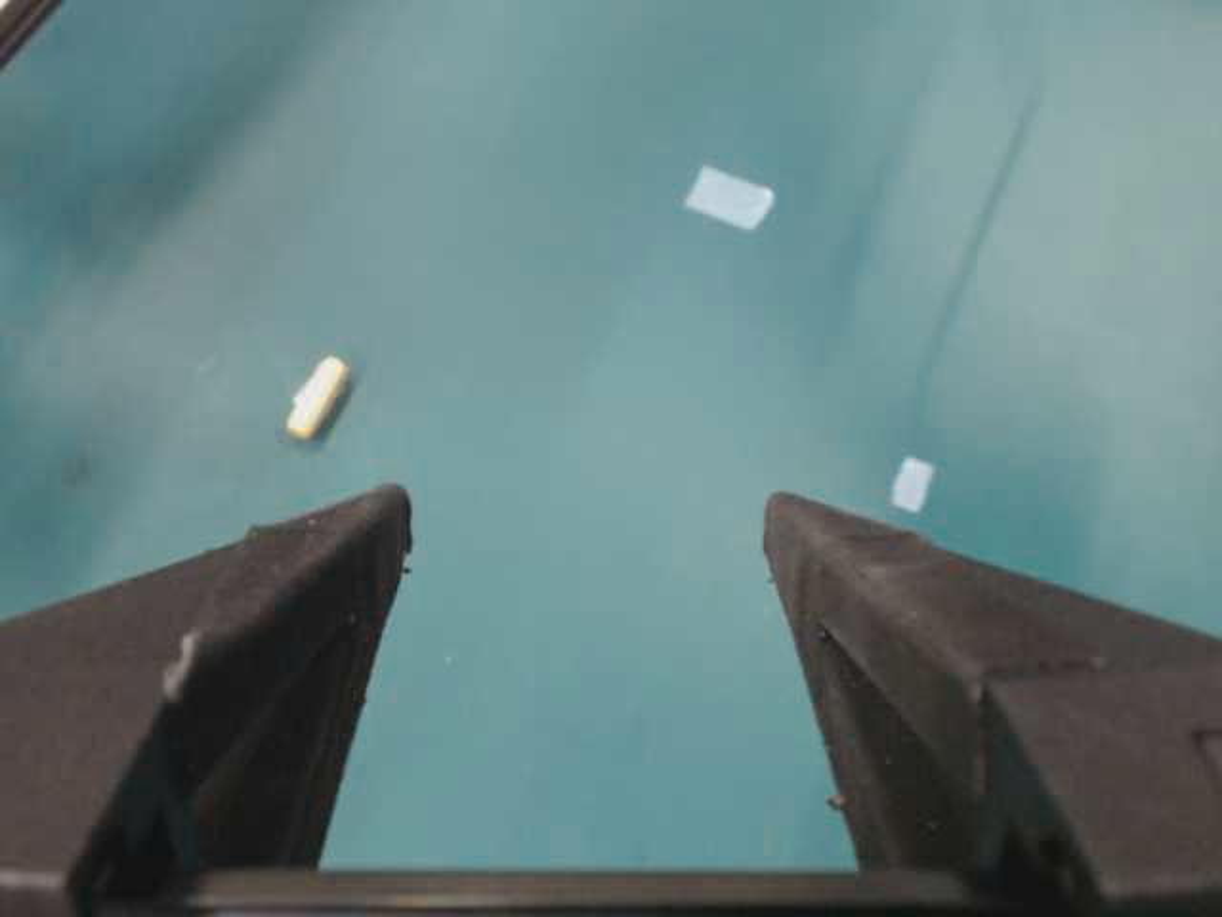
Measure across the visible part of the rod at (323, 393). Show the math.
True size ≈ 2.8 cm
Edge pixels: (294, 438), (345, 362)
Size in the image = √((345 − 294)² + (438 − 362)²) = 92 px
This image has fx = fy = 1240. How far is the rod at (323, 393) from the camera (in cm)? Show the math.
Depth = focal length × true size / size in the image = 1240 × 2.8 / 92 = 37.7 cm
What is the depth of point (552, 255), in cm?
40.4
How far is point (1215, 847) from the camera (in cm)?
6.8
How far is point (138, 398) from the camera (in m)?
0.35
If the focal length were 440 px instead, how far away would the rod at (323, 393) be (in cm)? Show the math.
Depth = focal length × true size / size in the image = 440 × 2.8 / 92 = 13.4 cm
